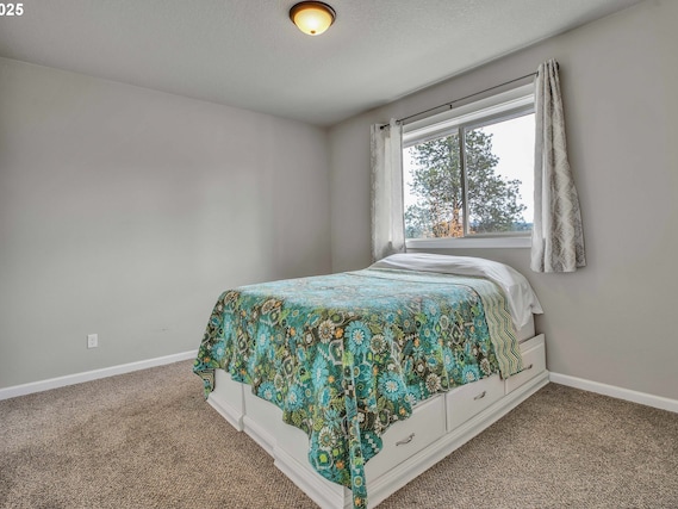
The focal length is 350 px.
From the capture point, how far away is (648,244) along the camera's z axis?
7.01 ft

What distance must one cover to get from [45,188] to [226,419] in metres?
2.29

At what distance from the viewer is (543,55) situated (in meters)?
2.56

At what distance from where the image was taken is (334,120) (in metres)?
4.25

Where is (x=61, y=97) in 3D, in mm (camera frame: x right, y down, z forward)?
(-2206, -1253, 2880)

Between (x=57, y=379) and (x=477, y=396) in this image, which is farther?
(x=57, y=379)

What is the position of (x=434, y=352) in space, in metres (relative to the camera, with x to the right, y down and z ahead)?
(0.46, 0.47, 1.69)

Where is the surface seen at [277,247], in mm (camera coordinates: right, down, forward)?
(-702, -82, 4045)

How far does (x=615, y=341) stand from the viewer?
7.54ft

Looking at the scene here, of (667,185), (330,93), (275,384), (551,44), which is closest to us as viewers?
(275,384)

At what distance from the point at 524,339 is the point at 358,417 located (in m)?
1.72

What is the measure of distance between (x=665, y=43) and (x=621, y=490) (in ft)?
8.05

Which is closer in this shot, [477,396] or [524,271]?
[477,396]

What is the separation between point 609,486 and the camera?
4.74 ft

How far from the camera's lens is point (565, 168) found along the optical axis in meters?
2.37

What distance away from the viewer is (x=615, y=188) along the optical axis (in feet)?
7.39

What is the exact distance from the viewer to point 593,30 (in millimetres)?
2313

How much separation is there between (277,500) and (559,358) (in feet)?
7.21

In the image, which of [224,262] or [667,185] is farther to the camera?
[224,262]

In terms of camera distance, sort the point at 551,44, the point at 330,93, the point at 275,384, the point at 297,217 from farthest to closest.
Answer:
1. the point at 297,217
2. the point at 330,93
3. the point at 551,44
4. the point at 275,384

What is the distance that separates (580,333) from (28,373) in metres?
4.08

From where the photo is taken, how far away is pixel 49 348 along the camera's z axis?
2.82m

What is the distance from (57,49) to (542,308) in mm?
4020
